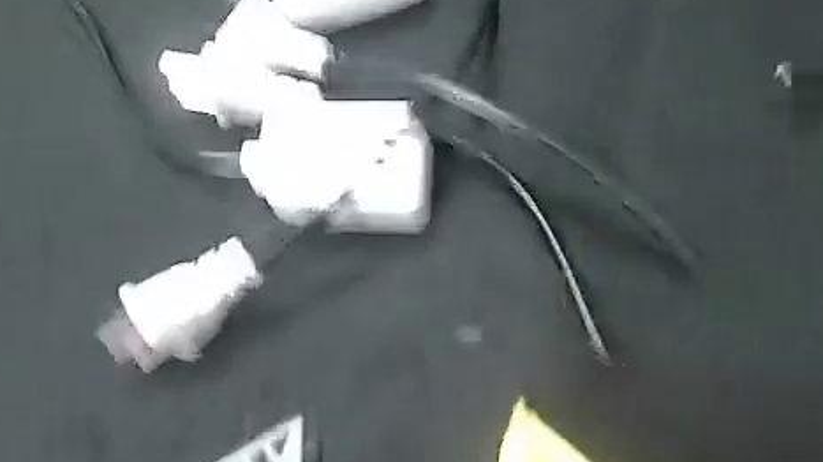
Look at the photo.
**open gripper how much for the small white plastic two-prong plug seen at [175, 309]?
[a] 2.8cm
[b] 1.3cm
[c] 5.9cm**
a

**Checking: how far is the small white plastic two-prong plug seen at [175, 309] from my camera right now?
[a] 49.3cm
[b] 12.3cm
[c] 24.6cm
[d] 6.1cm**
c

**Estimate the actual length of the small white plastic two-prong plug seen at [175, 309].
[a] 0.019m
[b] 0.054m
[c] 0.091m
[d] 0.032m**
b

